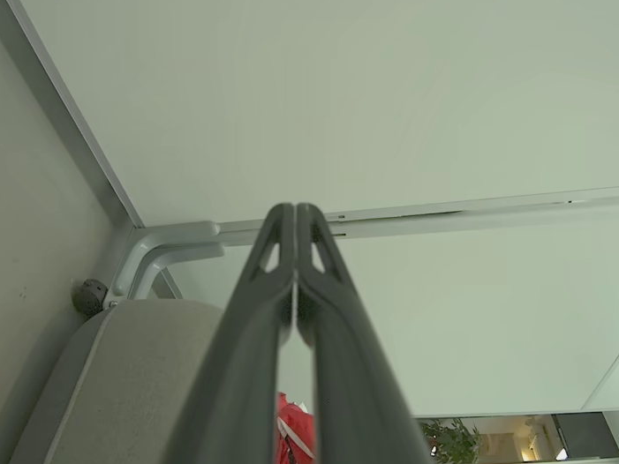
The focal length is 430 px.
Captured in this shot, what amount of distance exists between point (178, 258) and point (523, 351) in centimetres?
96.0

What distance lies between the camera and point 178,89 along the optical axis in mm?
665

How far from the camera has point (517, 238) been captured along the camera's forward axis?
3.012ft

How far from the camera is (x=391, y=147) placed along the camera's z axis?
751 millimetres

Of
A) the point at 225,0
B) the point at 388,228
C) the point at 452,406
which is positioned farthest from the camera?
the point at 452,406

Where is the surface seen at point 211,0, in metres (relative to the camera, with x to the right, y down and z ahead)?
(-0.134, -0.321, 0.565)

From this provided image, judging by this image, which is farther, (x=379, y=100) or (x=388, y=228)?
(x=388, y=228)

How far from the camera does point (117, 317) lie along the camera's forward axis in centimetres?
68.8

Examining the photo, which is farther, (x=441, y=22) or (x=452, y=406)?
(x=452, y=406)

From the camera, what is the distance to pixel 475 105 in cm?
68.8

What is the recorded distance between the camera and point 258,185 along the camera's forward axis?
81.6 cm

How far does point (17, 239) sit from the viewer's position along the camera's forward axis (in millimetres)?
644

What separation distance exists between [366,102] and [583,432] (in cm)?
468.8

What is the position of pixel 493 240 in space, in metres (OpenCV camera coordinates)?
(0.380, 0.016, 0.924)

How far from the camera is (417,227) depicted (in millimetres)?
899

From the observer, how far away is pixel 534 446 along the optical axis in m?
4.279

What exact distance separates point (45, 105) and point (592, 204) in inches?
40.32

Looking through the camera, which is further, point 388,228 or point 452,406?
point 452,406

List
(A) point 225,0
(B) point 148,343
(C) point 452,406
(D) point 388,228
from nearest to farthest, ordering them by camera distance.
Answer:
1. (A) point 225,0
2. (B) point 148,343
3. (D) point 388,228
4. (C) point 452,406

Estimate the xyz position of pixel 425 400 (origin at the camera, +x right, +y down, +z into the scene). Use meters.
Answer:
(0.374, 0.543, 1.475)

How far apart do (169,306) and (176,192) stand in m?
0.237

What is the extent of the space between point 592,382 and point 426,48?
1.258 metres

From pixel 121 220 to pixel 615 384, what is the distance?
1488 mm
